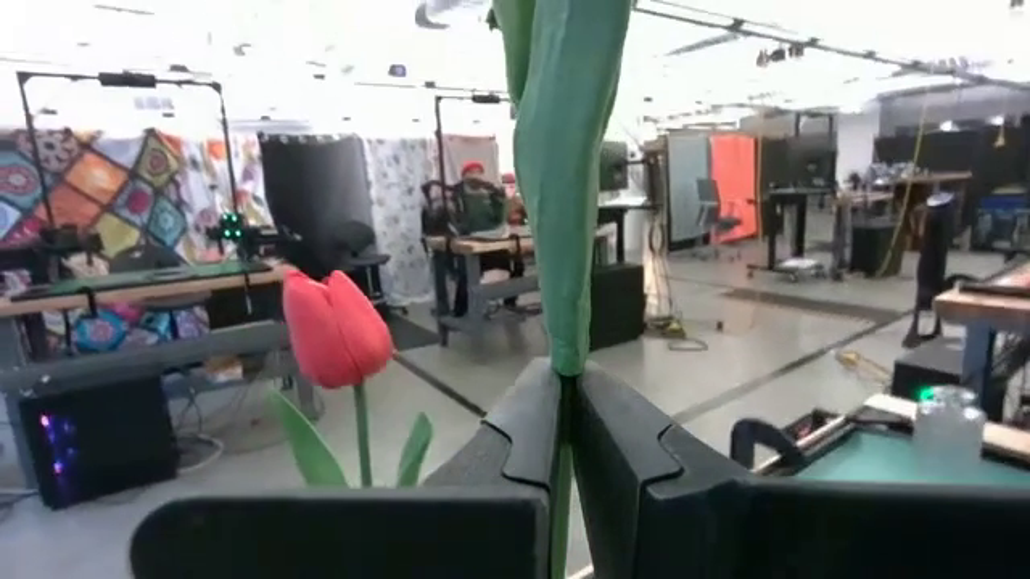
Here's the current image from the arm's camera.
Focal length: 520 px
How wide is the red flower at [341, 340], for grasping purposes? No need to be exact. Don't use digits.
Three centimetres.
